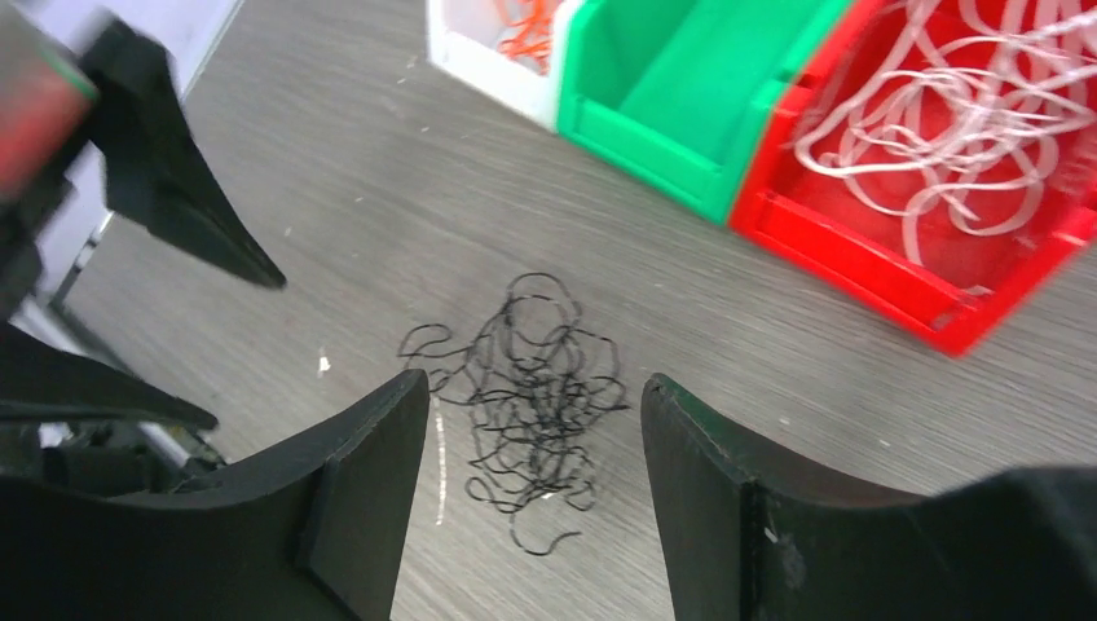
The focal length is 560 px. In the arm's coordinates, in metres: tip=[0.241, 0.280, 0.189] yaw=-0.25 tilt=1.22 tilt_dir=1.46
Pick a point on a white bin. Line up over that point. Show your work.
White bin: pixel (466, 29)
Spot straight below the gripper: (651, 445)
Gap right in the image ≈ -0.101 m
Gap up in the image ≈ 0.279 m
Image right, in the arm's axes = (cos(yaw), sin(yaw)) = (cos(-0.25), sin(-0.25)) = (0.969, -0.247)
Image up, in the arm's axes = (-sin(yaw), cos(yaw)) = (0.247, 0.969)
Move = gap right × image right + gap up × image up = -0.101 × (0.969, -0.247) + 0.279 × (0.247, 0.969) = (-0.029, 0.295) m
New position = tip + move = (0.241, 0.280) + (-0.029, 0.295) = (0.212, 0.575) m
Length of the move = √((-0.029)² + 0.295²) = 0.296 m
Lined up already (within 0.02 m)? 0.296 ≥ 0.02, so no
